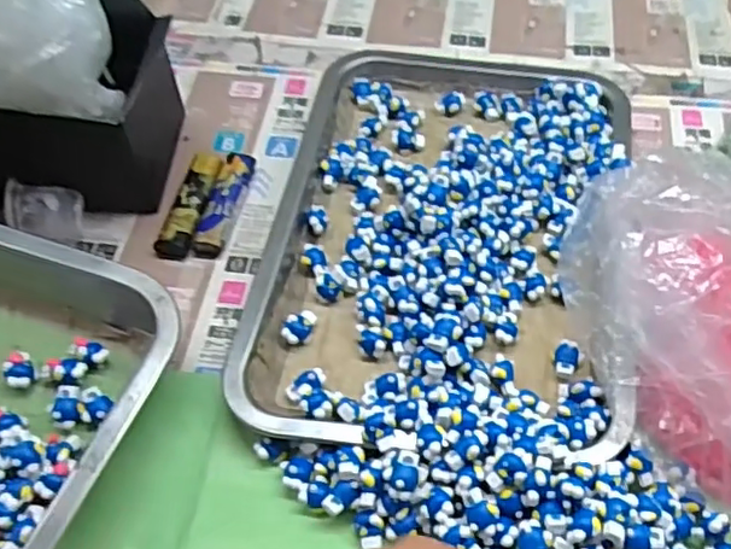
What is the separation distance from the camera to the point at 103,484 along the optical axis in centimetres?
34.1

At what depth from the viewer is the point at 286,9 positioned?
0.61 m

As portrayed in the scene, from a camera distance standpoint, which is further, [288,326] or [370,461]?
[288,326]

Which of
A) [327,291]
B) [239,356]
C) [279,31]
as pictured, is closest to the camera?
[239,356]

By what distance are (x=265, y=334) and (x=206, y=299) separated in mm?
55

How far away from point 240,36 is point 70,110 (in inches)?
8.06

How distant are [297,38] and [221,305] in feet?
0.84

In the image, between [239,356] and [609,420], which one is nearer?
[609,420]

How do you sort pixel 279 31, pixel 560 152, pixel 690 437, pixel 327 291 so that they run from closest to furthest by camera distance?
pixel 690 437 → pixel 327 291 → pixel 560 152 → pixel 279 31

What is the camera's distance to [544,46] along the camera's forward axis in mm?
568

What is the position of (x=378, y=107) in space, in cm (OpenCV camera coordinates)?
(1.2, -11.1, 51.5)

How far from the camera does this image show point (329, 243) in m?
0.44

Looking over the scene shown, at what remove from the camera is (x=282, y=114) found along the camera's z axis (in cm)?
52.9

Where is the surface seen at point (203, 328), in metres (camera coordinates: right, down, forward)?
(-0.090, 0.034, 0.413)

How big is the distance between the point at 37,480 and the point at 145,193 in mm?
189

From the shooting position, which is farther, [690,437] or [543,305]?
[543,305]

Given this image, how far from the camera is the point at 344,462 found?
0.33 meters

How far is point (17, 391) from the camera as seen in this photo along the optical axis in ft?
1.27

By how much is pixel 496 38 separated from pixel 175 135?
25.5 centimetres

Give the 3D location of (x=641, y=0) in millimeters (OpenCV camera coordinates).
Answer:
(229, -220, 604)

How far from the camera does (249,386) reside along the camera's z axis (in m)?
0.37

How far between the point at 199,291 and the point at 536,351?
19.9cm

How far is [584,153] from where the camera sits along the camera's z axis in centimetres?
45.7
